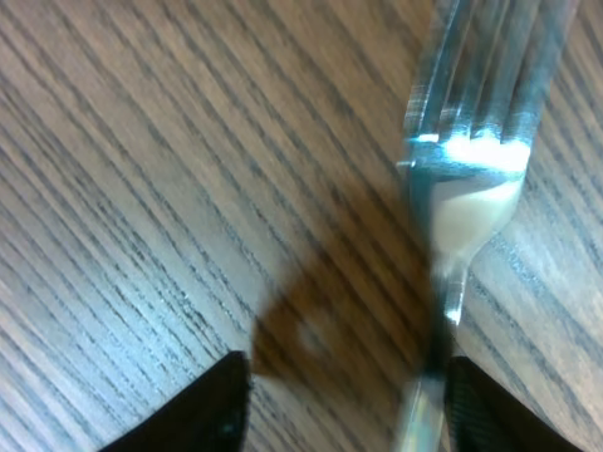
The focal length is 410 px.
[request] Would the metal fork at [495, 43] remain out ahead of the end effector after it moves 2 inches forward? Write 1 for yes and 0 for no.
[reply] 0
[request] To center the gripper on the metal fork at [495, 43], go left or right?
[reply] right
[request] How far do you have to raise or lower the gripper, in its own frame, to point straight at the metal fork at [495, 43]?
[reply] up 2.7 inches
